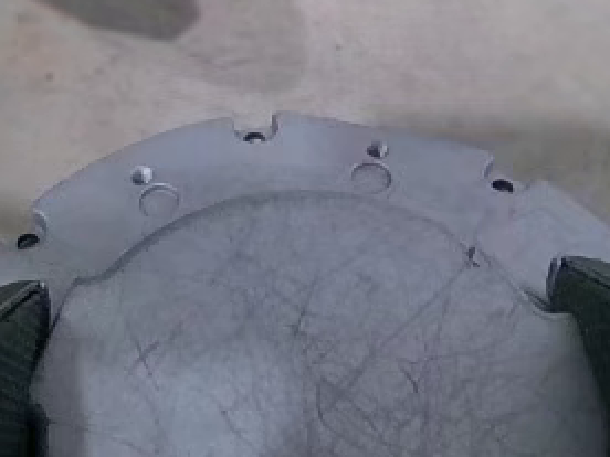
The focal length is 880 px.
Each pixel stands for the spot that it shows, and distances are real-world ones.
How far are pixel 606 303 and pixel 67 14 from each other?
0.363 ft

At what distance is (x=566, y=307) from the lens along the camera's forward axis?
10.1 cm

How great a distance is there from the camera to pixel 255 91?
153mm

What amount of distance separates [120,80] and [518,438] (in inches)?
3.77

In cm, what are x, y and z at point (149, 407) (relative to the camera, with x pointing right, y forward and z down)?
(-1.6, 8.9, 1.9)

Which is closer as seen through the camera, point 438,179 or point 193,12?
point 438,179

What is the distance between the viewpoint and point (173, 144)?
0.381 feet

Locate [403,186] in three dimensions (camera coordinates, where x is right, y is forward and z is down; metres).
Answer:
(0.012, 0.113, -0.005)

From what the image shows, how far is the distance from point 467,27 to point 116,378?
0.101 meters

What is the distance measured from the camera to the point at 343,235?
10.3cm

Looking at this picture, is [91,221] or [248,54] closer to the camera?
[91,221]

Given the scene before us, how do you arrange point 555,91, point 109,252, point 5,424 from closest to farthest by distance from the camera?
point 5,424, point 109,252, point 555,91

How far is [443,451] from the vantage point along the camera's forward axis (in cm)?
8.8

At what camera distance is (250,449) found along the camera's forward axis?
3.42 inches

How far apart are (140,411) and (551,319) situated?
0.046 metres

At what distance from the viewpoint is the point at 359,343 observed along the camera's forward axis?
0.311 ft

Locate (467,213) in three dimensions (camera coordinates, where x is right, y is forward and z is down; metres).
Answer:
(0.020, 0.112, -0.002)

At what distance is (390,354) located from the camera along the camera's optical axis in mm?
94

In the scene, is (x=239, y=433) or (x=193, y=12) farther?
(x=193, y=12)

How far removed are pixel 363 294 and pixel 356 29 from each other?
0.250 ft

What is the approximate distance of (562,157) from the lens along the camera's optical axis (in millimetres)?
148

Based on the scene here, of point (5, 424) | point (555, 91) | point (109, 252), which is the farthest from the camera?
point (555, 91)

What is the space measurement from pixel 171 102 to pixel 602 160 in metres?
0.073
